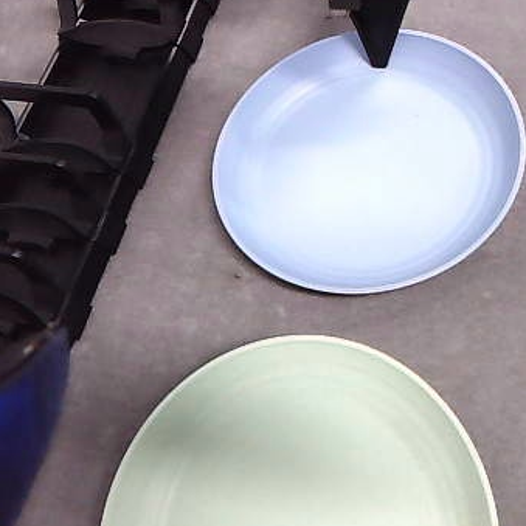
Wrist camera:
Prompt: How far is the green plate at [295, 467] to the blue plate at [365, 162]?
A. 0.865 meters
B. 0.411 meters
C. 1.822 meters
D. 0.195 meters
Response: D

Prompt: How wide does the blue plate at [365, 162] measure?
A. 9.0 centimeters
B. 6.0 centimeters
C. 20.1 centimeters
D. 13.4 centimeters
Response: C

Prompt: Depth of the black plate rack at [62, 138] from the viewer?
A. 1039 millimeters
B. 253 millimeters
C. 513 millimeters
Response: C

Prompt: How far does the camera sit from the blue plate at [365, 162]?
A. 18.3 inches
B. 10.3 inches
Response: A

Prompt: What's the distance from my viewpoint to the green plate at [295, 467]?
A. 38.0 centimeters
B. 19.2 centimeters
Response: A

